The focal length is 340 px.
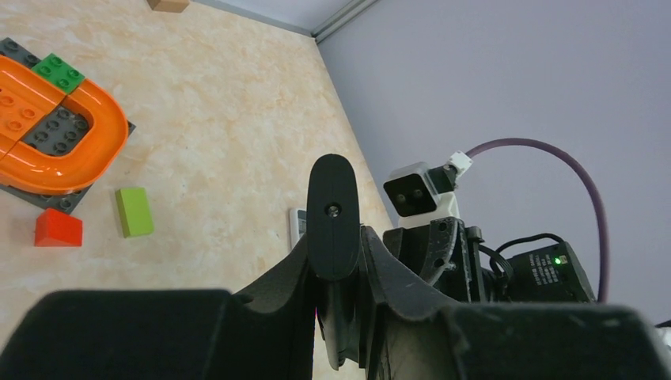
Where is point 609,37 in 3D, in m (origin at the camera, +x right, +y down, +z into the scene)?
(0.493, -0.280, 0.620)

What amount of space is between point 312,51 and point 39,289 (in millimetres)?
706

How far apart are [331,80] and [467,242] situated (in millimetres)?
730

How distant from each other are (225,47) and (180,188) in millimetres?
284

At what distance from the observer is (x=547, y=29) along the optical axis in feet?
2.17

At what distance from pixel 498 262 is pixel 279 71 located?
1.784 feet

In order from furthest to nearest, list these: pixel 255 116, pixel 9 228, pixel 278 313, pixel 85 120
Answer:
pixel 255 116, pixel 85 120, pixel 9 228, pixel 278 313

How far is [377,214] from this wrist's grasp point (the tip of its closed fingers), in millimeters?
657

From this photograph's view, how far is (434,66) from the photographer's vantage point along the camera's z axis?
77.9cm

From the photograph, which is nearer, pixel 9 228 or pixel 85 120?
pixel 9 228

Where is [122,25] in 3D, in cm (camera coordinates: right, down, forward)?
(-27.8, -20.9, 42.9)

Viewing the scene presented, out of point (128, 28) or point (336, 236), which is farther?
point (128, 28)

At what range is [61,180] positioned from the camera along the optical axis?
0.989 ft

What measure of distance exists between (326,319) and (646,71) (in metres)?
0.78

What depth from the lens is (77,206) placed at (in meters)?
0.33

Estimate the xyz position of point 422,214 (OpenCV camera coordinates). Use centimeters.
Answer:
(7.4, 2.2, 31.2)

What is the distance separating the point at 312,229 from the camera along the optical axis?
0.307ft

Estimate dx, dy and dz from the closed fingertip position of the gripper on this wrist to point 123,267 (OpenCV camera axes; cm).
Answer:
(-21.8, 5.8, 19.1)

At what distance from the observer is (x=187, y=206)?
420 millimetres

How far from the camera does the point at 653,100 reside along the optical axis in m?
0.61

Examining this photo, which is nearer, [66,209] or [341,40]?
[66,209]

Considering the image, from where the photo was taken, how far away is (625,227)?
66.3 cm

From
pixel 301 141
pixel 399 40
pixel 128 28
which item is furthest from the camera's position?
pixel 399 40

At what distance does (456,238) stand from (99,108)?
370mm

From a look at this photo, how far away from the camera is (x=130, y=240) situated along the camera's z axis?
354mm

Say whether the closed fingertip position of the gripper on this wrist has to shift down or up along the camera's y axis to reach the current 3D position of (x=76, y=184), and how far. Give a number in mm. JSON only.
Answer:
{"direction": "up", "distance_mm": 25}

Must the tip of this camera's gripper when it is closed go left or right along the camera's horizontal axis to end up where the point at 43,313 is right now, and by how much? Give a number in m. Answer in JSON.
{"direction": "left", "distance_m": 0.029}
